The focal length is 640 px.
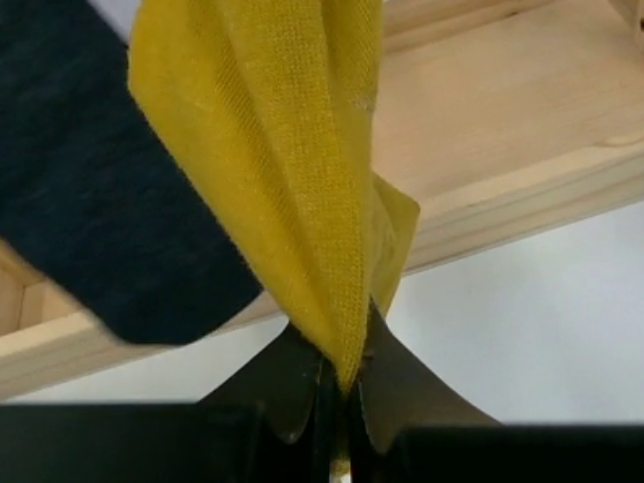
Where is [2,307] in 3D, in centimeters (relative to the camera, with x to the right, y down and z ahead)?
(-23.7, 4.8, 47.4)

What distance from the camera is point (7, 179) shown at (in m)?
0.19

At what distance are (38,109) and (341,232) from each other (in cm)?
12.5

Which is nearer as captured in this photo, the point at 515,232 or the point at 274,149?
the point at 274,149

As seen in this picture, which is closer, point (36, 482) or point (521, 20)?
point (36, 482)

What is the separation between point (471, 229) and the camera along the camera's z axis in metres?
0.40

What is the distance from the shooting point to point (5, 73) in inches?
6.94

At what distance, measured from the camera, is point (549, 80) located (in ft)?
1.60

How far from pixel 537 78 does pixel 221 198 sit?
442 millimetres

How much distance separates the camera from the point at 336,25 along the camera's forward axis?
10.4 centimetres

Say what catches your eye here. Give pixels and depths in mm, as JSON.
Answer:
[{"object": "mustard sock", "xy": [281, 68], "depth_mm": 96}]

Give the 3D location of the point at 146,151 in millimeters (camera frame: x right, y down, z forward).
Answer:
(-57, -29, 206)

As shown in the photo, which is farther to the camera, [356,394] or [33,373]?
[33,373]

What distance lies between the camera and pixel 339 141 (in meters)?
0.10

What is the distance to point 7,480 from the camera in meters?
0.03

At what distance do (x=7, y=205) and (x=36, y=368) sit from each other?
27.7cm

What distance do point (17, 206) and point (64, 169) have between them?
0.060 ft

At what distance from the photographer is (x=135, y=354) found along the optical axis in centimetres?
44.2
